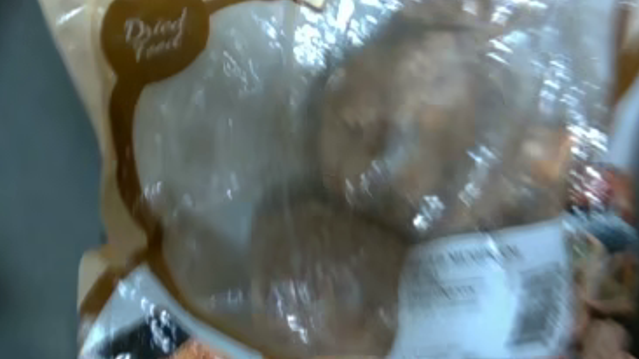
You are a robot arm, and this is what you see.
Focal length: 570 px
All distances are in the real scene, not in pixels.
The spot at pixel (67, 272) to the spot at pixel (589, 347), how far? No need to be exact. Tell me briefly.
151 mm
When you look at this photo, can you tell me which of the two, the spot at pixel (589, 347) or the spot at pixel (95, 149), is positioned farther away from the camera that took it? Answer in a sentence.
The spot at pixel (589, 347) is further away.
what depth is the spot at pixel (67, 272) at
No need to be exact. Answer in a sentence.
It's 144 mm away.
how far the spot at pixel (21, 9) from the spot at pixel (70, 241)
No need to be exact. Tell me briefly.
Roughly 59 mm in a straight line.
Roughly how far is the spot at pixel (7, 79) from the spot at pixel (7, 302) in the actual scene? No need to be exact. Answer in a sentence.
The distance is about 59 mm.
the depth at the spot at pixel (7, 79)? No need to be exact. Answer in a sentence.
Its depth is about 130 mm.
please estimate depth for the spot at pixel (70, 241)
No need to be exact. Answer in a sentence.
It's 143 mm away.
